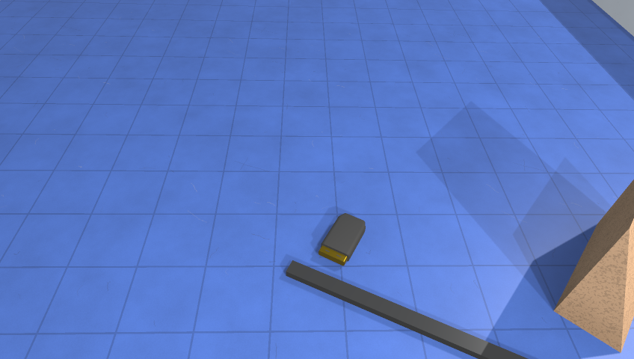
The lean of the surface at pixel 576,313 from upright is 0 degrees.
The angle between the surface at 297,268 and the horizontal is 0 degrees.
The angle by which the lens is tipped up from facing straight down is 44 degrees.
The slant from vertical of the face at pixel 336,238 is 90 degrees.
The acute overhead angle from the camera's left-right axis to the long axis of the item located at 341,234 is 62 degrees.
